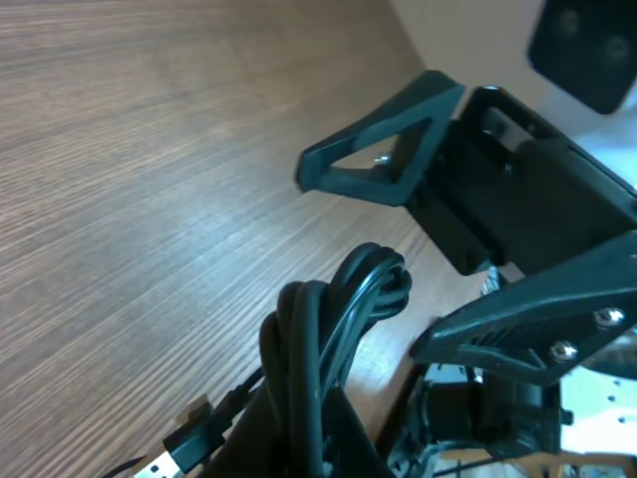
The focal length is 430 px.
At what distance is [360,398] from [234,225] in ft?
0.742

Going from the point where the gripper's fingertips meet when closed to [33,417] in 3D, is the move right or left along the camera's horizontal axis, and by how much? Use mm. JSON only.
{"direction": "left", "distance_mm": 169}

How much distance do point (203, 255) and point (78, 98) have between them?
157 mm

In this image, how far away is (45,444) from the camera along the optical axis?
25.3cm

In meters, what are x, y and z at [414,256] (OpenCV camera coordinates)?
(0.134, 0.025, 0.608)

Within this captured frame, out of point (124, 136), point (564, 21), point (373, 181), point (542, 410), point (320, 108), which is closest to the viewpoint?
point (564, 21)

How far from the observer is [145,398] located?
0.990 ft

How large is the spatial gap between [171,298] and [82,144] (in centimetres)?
13.6

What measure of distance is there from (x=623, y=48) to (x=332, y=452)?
147mm

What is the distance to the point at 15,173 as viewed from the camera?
28.3 cm

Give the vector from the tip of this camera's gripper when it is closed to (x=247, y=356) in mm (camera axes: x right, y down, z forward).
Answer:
(-58, 68, 277)

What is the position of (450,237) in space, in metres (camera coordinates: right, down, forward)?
(0.061, -0.001, 0.201)

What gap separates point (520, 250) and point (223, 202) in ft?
0.931

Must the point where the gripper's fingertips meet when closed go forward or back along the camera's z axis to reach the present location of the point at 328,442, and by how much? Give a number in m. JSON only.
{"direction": "back", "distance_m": 0.033}

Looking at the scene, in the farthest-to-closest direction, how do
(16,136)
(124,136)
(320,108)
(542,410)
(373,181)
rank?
(320,108), (542,410), (124,136), (16,136), (373,181)

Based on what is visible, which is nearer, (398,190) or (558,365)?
(558,365)

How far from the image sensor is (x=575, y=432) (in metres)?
0.373

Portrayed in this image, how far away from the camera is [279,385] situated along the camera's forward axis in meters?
0.066

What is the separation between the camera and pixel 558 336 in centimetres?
15.0

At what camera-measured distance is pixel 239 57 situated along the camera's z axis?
0.472 metres

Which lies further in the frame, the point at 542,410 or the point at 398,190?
the point at 542,410

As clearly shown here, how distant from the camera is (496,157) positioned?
0.185 m

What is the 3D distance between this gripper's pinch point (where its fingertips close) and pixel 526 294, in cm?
7.3

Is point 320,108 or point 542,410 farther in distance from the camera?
point 320,108

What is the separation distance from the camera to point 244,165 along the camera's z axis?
43.3 cm

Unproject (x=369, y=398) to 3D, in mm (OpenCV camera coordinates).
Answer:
(55, 172, 465)

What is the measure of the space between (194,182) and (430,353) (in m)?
0.305
